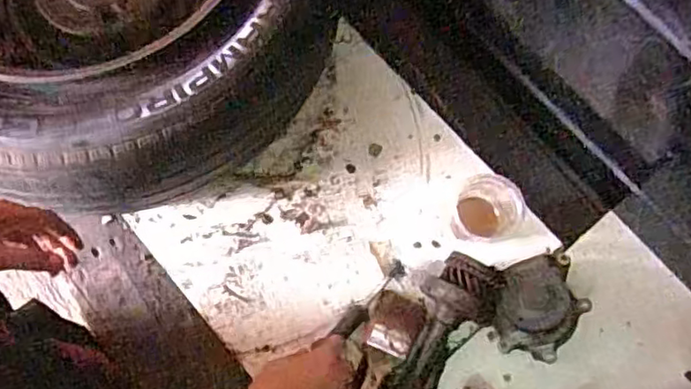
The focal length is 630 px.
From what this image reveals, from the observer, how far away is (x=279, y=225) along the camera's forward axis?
71.2 centimetres

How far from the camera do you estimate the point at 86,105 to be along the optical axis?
560mm

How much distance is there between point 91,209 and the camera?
618 mm

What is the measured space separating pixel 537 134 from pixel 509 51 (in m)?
0.10

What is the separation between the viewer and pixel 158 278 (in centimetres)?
68.7

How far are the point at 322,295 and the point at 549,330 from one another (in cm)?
23.7

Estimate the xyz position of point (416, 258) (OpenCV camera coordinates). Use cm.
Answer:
(7.9, 7.2, 71.6)

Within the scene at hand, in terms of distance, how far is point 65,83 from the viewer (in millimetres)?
559

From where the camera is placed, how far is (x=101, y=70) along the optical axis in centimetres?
56.2

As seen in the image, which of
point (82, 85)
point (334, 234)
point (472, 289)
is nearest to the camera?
point (82, 85)

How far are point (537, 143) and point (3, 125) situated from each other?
575mm

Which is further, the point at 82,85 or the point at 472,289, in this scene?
the point at 472,289

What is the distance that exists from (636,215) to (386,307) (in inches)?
11.79

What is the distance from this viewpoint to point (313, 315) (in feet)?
2.23

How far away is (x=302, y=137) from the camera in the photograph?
74.7 cm

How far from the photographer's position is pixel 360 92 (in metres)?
0.77

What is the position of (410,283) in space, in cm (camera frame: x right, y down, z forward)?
(7.2, 9.9, 70.0)

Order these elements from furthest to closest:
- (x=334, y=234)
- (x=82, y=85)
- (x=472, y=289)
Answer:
(x=334, y=234) → (x=472, y=289) → (x=82, y=85)

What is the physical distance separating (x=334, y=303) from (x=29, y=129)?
13.97 inches

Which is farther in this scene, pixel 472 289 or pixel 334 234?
pixel 334 234

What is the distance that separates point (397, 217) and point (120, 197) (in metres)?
0.31

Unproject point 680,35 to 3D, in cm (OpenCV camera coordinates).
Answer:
(25.7, -12.2, 51.5)
